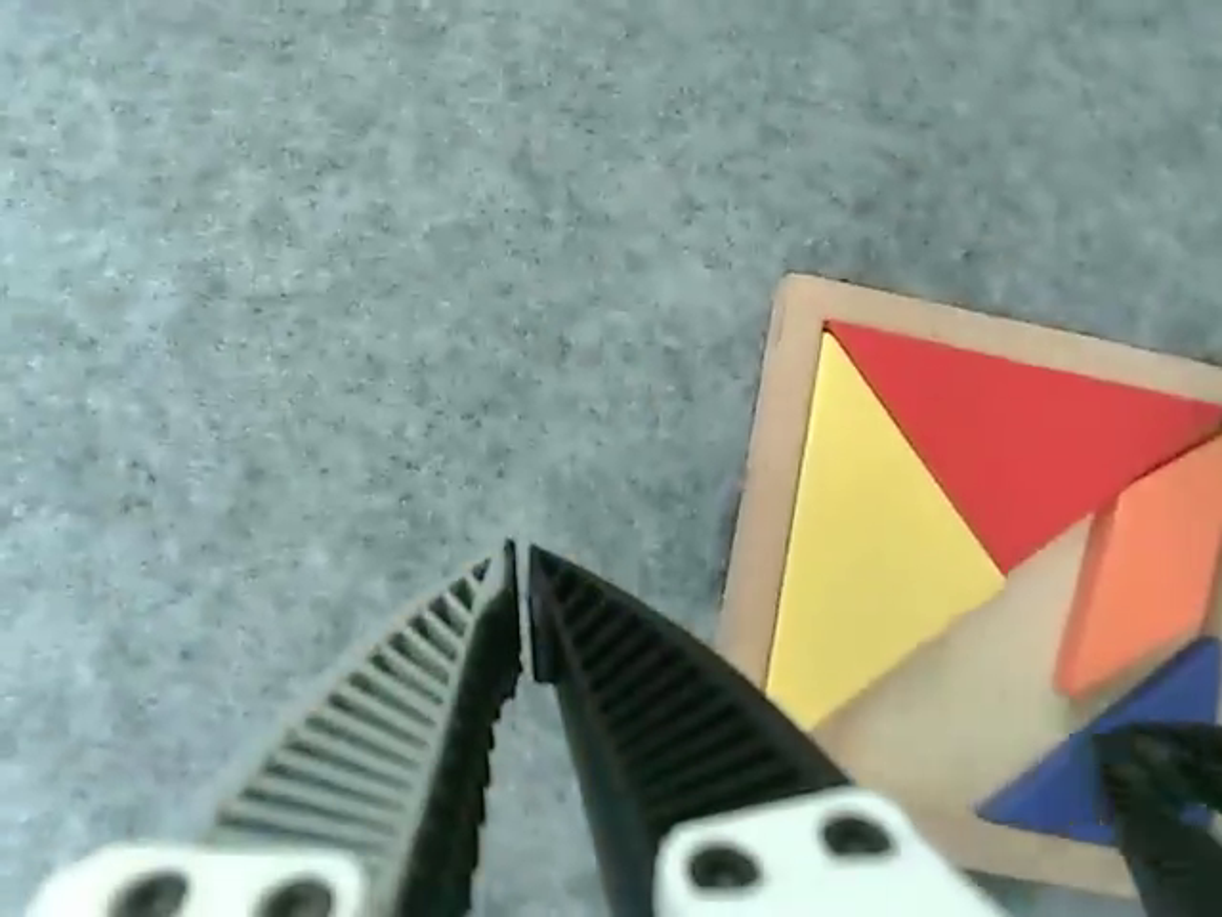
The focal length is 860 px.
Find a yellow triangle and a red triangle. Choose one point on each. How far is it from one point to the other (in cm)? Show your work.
Yellow triangle: pixel (884, 564), depth ≈ 18.7 cm
Red triangle: pixel (1028, 447), depth ≈ 19.4 cm
Gap across the image ≈ 4.2 cm
Depth gap = 19.4 - 18.7 = 0.7 cm
Total distance = √(gap across the image² + depth gap²) = √(4.2² + 0.7²) = 4.3 cm
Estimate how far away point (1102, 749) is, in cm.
18.2
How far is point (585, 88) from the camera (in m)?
0.209
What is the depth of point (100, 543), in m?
0.187
